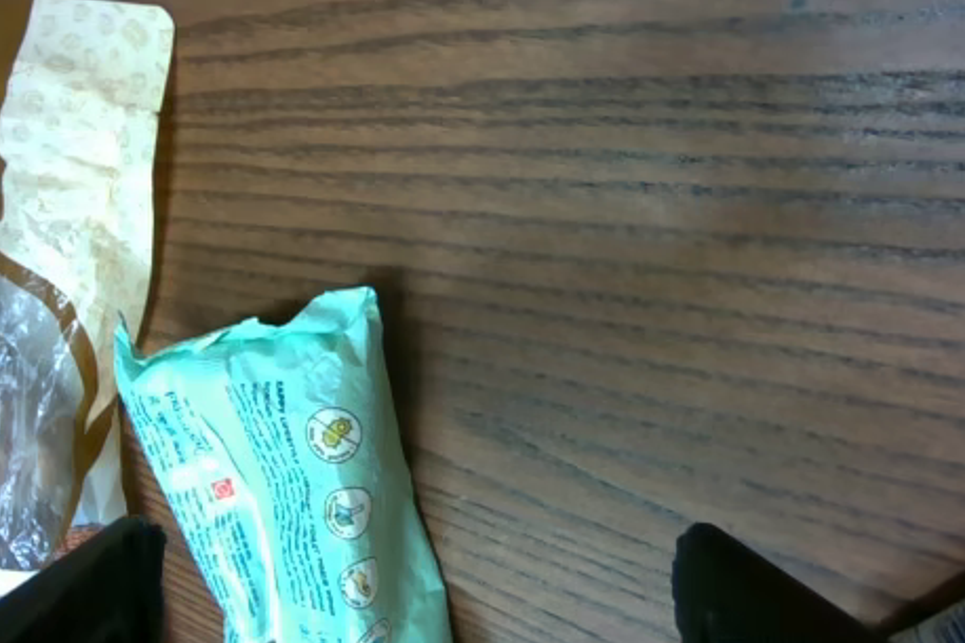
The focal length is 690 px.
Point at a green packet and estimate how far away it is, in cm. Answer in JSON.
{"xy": [258, 403], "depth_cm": 15.6}
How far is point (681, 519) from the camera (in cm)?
15.5
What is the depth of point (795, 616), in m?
0.067
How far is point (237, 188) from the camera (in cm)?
18.2
